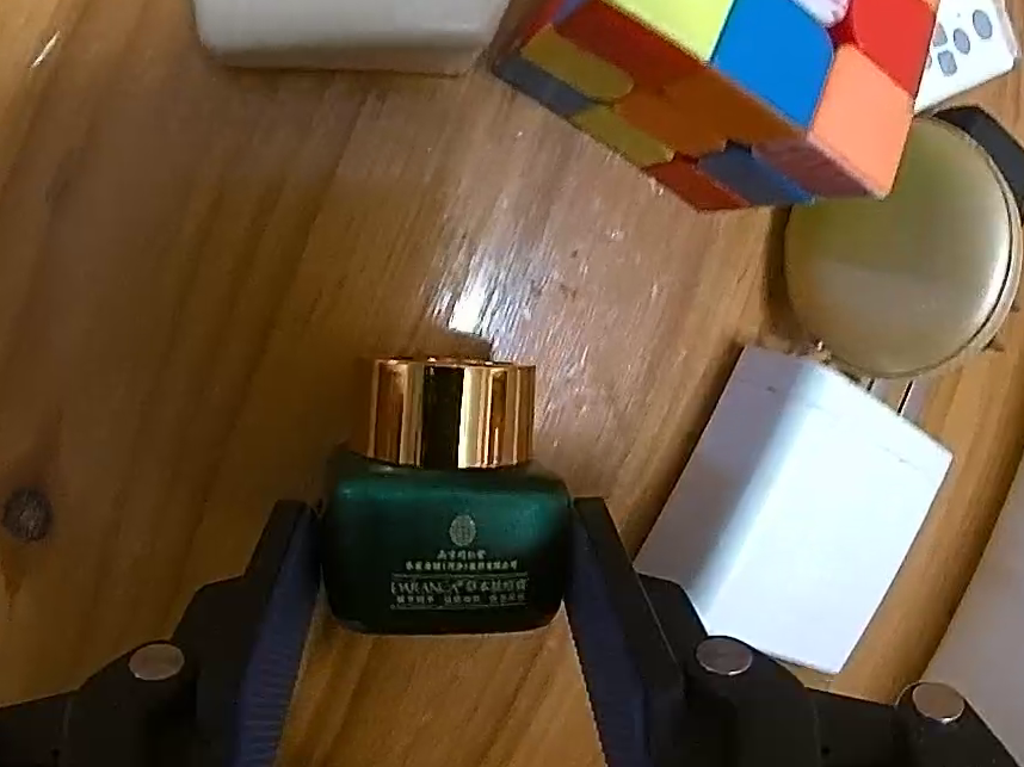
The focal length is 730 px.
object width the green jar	3.7 centimetres.
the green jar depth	10.5 centimetres.
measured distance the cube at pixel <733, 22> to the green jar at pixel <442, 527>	8.2 centimetres.
